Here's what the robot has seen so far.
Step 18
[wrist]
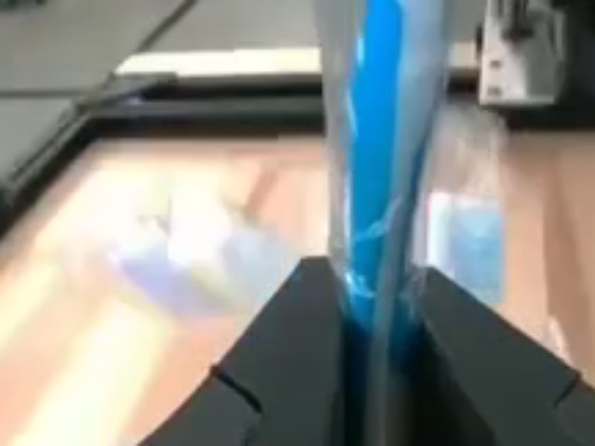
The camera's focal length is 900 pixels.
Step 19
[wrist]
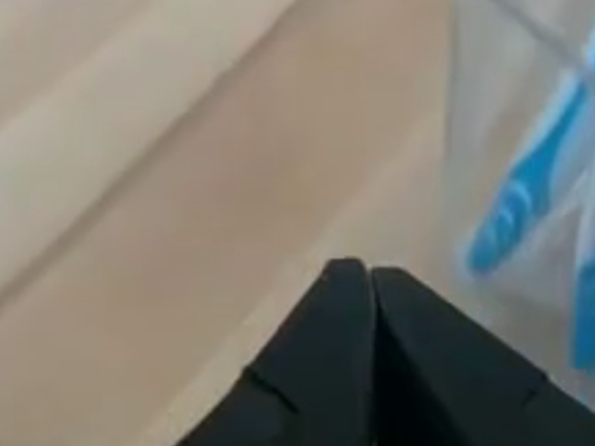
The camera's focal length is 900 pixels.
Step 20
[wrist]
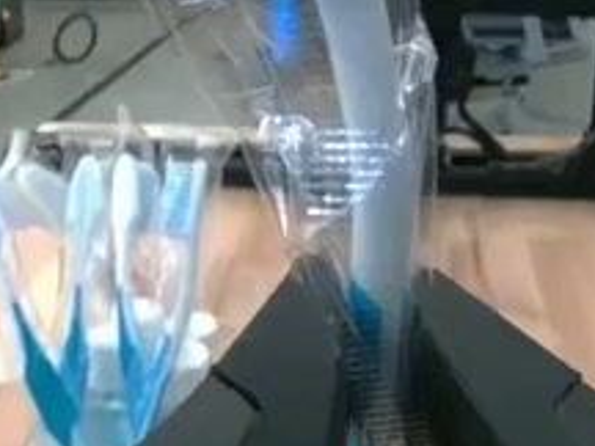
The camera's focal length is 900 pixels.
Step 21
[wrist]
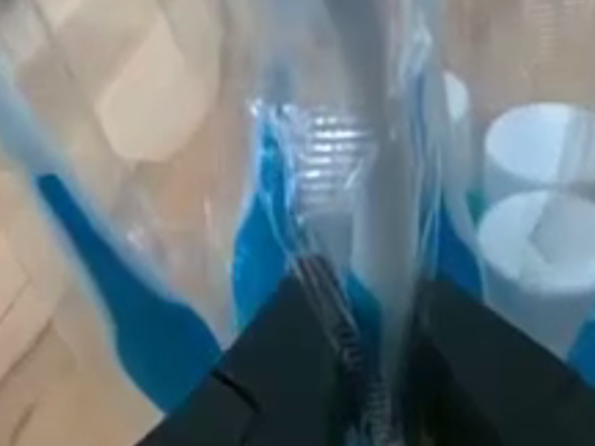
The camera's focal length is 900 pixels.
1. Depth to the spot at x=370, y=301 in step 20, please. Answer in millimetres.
95 mm.
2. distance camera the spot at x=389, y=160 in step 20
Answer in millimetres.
94 mm.
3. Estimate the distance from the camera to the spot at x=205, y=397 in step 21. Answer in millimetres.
73 mm.
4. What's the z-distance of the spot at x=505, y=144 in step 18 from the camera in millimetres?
587 mm.
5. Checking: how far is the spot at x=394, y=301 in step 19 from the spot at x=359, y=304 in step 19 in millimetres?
5 mm.
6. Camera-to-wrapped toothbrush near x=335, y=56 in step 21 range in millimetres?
95 mm.
